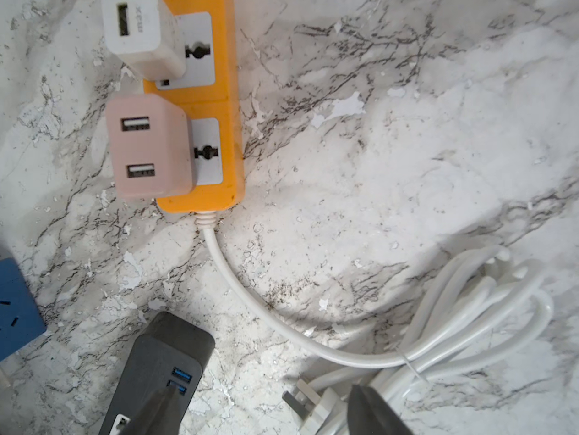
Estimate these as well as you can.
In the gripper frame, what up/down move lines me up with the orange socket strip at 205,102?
up: 0.072 m

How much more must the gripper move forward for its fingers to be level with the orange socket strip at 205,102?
approximately 0.116 m

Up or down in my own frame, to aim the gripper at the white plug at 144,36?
up

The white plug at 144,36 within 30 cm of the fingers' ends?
yep

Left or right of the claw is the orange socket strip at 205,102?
left

